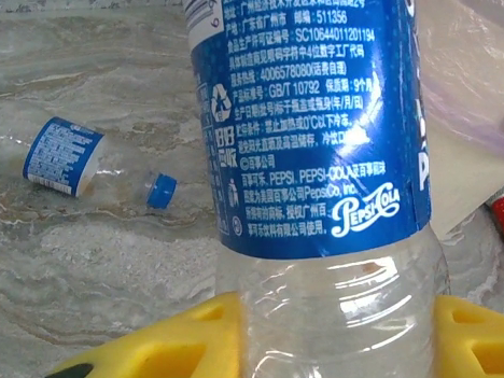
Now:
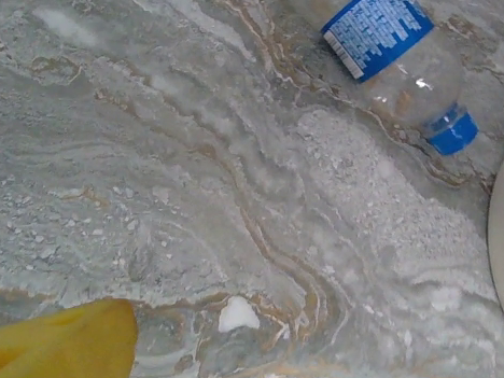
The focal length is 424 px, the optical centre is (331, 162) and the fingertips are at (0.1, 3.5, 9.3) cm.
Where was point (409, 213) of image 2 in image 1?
[163, 257]
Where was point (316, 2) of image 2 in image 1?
[14, 162]
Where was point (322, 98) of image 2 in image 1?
[54, 220]
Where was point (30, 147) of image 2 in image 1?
out of view
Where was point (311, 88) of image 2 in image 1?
[41, 218]
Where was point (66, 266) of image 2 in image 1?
out of view
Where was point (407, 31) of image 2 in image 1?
[83, 146]
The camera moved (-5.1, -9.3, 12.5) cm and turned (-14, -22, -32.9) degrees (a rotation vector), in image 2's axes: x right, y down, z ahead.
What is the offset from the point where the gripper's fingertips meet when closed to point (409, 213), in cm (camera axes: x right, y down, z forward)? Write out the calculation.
Same point in image 1: (163, 257)
Lens distortion: small
Corrected for the turn = (163, 257) rotated by (14, 22, 32.9) degrees = (333, 99)
Shift in y = 99 - 213 = -114 px
Pixels from centre = 99 - 162 = -63 px
Depth = (focal length * move down - pixels from centre * move ahead) / shift = (424 * (-9.3) - (-63) * 12.5) / (-114) = (-3943.2 - (-787.5)) / (-114) = -3155.7 / (-114) = 27.7 cm
Right of the camera = (x - centre x) * depth / focal length = (409 - 331) * 27.7 / 424 = 5.1 cm
Down from the camera = (y - centre y) * depth / focal length = (213 - 162) * 27.7 / 424 = 3.3 cm
From the fingertips = (right, down, depth) - fingertips = (5.1, 3.3, 27.7) - (0.1, 3.5, 9.3) = (5.0, -0.2, 18.4) cm
Is that point where the fingertips would close? no
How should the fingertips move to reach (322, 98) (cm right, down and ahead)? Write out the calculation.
Same point in image 1: (54, 220)
Lens distortion: small
Corrected for the turn = (54, 220) rotated by (14, 22, 32.9) degrees = (274, 20)
Shift in y = 20 - 98 = -78 px
Pixels from centre = 20 - 162 = -142 px
Depth = (focal length * move down - pixels from centre * move ahead) / shift = (424 * (-9.3) - (-142) * 12.5) / (-78) = (-3943.2 - (-1775)) / (-78) = -2168.2 / (-78) = 27.8 cm
Right of the camera = (x - centre x) * depth / focal length = (322 - 331) * 27.8 / 424 = -0.6 cm
Down from the camera = (y - centre y) * depth / focal length = (98 - 162) * 27.8 / 424 = -4.2 cm
From the fingertips = (right, down, depth) - fingertips = (-0.6, -4.2, 27.8) - (0.1, 3.5, 9.3) = (-0.7, -7.7, 18.5) cm
Is that point where the fingertips would close? no
